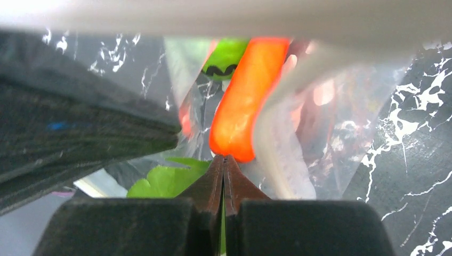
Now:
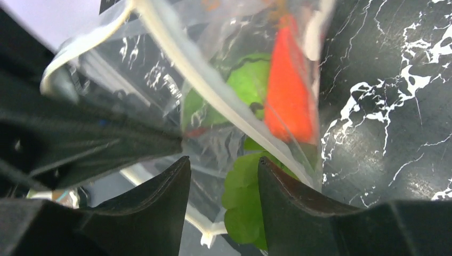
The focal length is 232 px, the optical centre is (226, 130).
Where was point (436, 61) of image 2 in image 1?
[424, 109]
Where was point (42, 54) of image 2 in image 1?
moved
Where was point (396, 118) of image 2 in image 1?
[381, 163]
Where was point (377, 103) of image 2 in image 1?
[364, 145]
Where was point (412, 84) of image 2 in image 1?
[400, 128]
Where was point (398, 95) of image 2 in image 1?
[385, 139]
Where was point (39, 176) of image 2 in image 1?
moved
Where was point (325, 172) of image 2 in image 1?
hidden
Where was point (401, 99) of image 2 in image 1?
[388, 143]
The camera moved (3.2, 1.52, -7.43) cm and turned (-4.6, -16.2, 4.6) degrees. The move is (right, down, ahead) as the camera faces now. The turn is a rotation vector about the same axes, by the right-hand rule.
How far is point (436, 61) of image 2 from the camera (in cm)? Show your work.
In image 1: (424, 109)
Lens distortion: small
With the camera's turn undone = (424, 109) rotated by (4.6, 16.2, -4.6) degrees = (580, 52)
Parallax in x = 580 − 436 = 144 px
Pixels from centre = 580 − 226 = 354 px
Depth = (focal length × move right − pixels from centre × move ahead) ÷ parallax = (232 × 3.2 − 354 × (-7.43)) ÷ 144 = (742.4 − (-2630.22)) ÷ 144 = 3372.62 ÷ 144 = 23.4 cm
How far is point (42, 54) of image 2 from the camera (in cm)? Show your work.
In image 1: it moved, so can't triangulate
Depth by eye ≈ 10.9 cm
